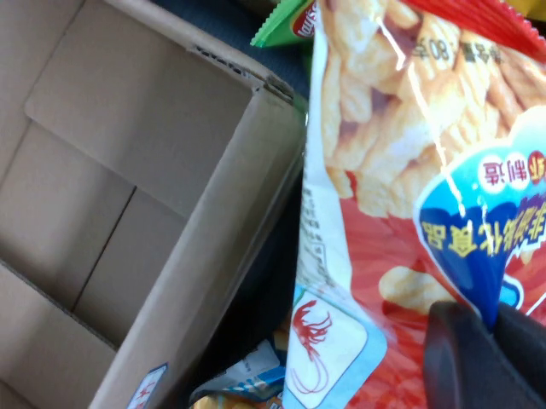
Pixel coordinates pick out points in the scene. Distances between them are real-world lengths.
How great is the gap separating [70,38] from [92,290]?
18.0cm

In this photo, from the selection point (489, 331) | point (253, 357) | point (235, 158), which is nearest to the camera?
point (489, 331)

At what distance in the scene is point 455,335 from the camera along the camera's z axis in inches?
3.70

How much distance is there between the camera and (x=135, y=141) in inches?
14.22

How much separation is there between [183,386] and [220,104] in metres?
0.180

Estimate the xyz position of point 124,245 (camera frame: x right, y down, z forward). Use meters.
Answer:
(-0.103, 0.025, 0.367)

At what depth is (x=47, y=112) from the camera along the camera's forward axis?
1.237 feet

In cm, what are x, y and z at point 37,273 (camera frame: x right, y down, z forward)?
(-17.4, 4.6, 38.8)

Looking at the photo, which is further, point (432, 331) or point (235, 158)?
point (235, 158)

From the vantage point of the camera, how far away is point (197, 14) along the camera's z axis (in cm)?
34.7

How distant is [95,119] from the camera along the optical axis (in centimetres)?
36.9

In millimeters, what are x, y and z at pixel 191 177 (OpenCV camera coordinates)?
(-53, -23, 350)

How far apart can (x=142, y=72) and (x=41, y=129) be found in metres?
0.091

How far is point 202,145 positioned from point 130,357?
166 mm

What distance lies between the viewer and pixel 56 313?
376 mm

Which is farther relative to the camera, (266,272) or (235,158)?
(266,272)

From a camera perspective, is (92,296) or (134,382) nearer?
(134,382)

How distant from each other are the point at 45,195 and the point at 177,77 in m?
0.134

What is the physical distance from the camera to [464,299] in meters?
0.111

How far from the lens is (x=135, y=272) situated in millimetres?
365

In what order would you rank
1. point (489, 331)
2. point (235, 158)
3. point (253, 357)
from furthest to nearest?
point (253, 357), point (235, 158), point (489, 331)

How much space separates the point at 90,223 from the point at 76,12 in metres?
0.147

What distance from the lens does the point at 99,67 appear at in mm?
367
